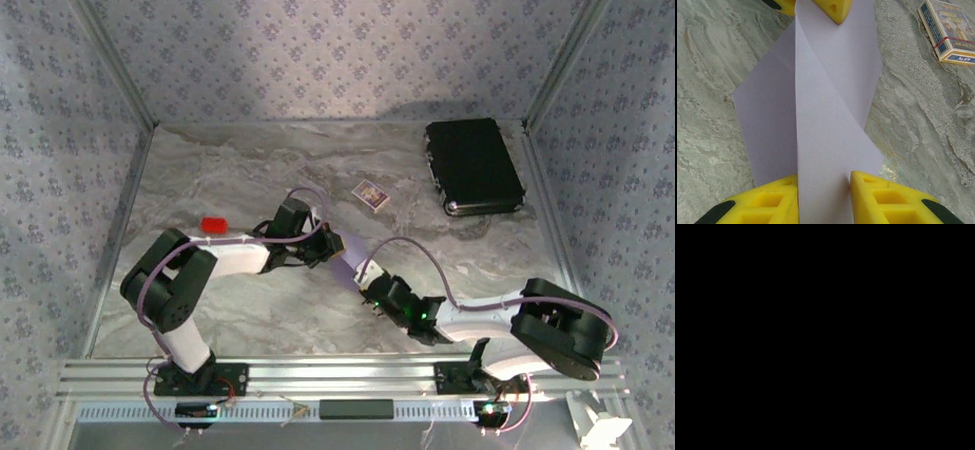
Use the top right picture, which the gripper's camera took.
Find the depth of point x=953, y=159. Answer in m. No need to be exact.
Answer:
0.16 m.
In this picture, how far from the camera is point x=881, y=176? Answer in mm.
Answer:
135 mm.
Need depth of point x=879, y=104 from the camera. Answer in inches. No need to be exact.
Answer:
6 in.
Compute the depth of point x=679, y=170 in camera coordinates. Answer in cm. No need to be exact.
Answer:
10 cm.
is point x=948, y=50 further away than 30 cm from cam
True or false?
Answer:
False.
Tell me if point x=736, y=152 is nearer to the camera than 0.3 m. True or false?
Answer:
True.
